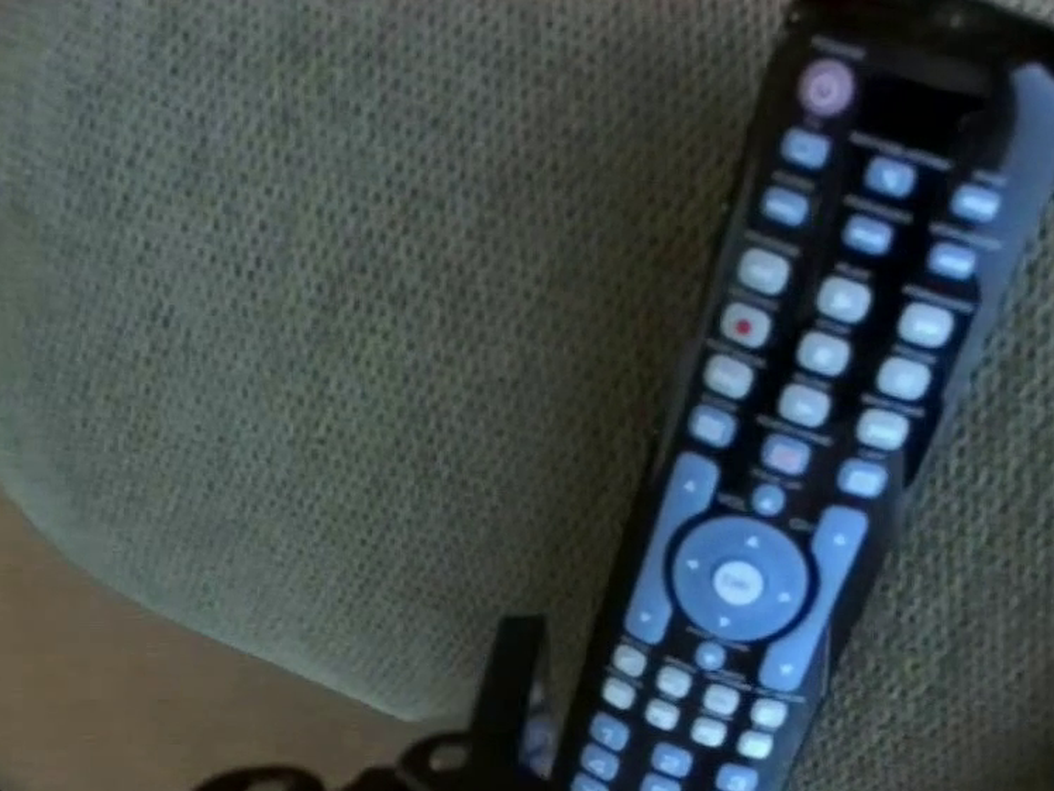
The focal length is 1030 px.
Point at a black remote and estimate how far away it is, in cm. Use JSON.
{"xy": [916, 121], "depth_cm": 16.3}
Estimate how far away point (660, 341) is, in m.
0.212
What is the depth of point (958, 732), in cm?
23.4
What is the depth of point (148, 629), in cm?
135.4
